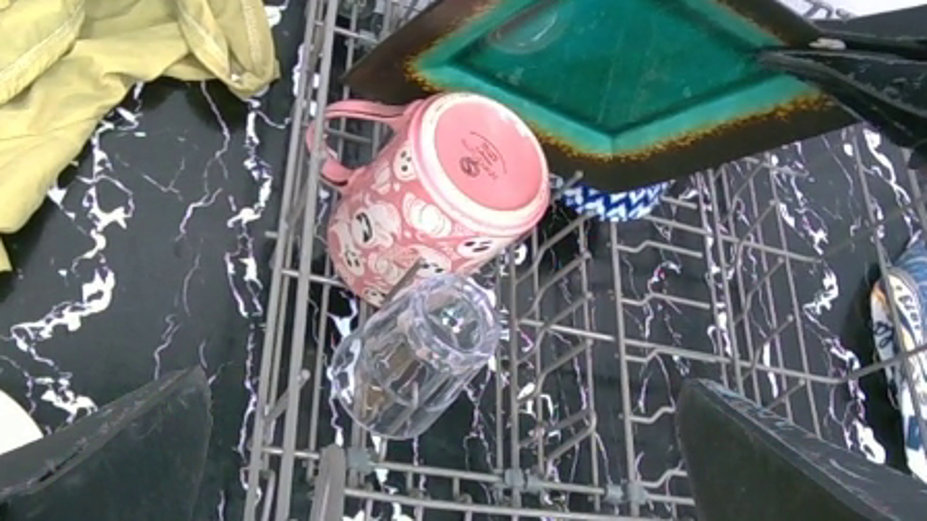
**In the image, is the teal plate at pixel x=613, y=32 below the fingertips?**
No.

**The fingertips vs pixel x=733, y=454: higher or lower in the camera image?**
Higher.

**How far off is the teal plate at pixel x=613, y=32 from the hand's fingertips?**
About 0.276 m.

